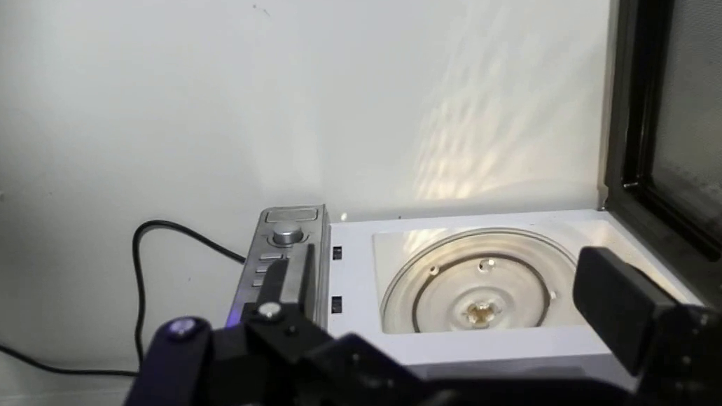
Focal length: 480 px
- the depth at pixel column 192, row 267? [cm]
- 63.7 cm
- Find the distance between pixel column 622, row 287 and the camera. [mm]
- 136 mm
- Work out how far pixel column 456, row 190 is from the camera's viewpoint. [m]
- 0.599 m
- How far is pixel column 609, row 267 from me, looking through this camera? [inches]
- 5.6 in
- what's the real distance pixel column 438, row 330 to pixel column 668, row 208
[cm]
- 30.4 cm
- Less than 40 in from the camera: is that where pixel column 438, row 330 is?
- yes
